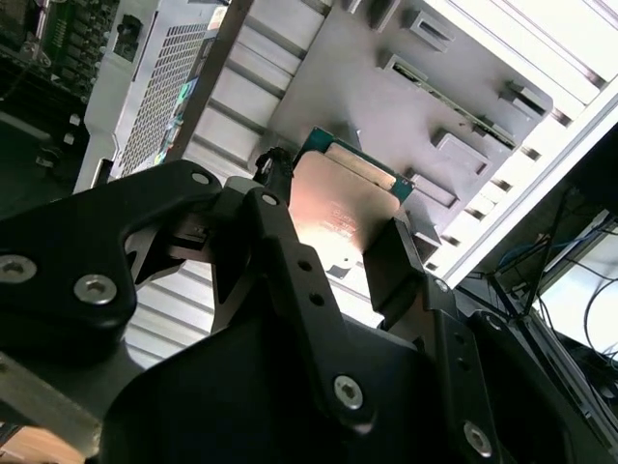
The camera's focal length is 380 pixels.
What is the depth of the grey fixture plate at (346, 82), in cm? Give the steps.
Physical size ≈ 21.5 cm
Edges: (312, 45), (503, 161)
Apparent size = √((503 - 312)² + (161 - 45)²) = 223 px
Distance = focal length · physical size / apparent size = 380 · 21.5 / 223 = 36.6 cm
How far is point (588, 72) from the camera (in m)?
0.339
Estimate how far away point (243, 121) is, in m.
0.368
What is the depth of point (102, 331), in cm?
6.2
